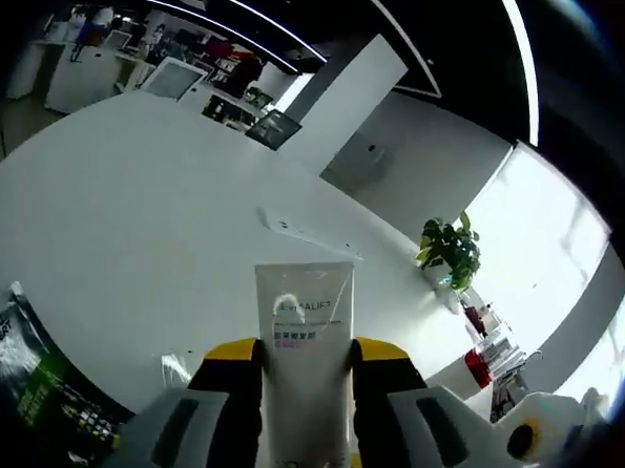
From the lens, the surface at <493, 204> is about 1.9 m away.
A string stretched from the surface at <288, 170> to the surface at <252, 93> would measure 3.4 m.
Given the surface at <369, 317> and the surface at <350, 91>, the farther one from the lens is the surface at <350, 91>.
